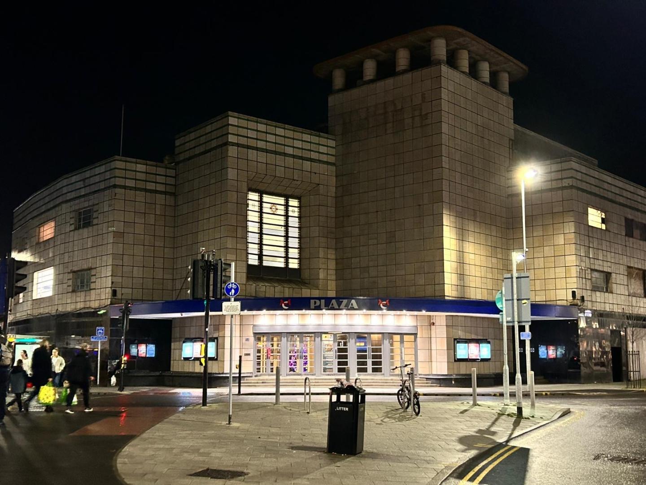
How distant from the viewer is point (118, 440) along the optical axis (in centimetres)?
1484

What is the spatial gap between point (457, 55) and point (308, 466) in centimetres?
3815

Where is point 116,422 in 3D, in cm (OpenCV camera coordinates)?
(-548, 478, 1806)

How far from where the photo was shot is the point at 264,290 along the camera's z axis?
41.5 meters

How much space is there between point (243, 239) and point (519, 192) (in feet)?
60.3

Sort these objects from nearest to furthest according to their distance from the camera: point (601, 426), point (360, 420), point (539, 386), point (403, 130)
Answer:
point (360, 420)
point (601, 426)
point (539, 386)
point (403, 130)

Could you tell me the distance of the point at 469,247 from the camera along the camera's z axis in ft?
138

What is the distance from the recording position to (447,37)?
43.9 m

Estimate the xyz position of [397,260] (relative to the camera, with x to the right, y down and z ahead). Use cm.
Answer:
(467, 111, 4256)

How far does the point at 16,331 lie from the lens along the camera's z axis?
189ft

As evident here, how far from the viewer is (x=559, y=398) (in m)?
28.5

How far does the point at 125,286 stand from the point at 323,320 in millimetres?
13314

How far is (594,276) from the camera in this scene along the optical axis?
43.4 metres

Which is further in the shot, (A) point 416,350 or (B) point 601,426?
(A) point 416,350

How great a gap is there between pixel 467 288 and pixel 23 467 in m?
33.1

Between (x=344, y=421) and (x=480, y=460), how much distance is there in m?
2.74

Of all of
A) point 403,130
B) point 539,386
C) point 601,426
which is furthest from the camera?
point 403,130

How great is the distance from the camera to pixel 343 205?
45.6 m

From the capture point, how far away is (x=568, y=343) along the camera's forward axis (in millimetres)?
40719

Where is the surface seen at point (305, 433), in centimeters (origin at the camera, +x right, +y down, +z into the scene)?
(-42, 455, 1622)

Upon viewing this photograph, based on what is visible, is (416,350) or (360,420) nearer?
(360,420)

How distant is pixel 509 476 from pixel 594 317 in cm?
3321

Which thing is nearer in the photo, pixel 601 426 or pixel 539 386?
pixel 601 426
